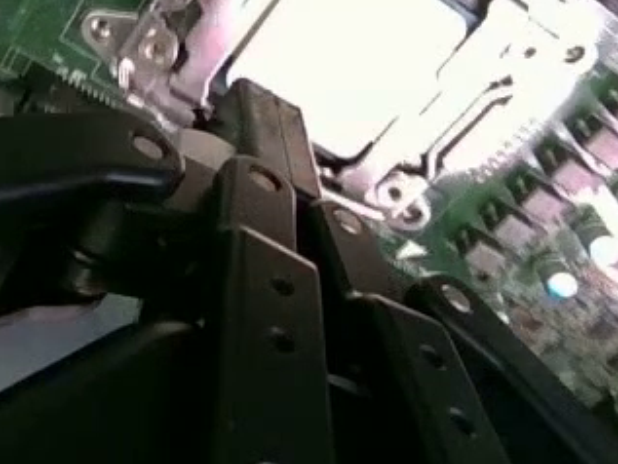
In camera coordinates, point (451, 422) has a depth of 3.4 inches.
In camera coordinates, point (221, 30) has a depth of 6.6 inches.
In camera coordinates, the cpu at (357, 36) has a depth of 6.7 inches.
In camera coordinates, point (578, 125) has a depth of 7.8 inches.
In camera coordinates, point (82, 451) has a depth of 2.6 inches.
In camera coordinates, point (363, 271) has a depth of 4.5 inches.
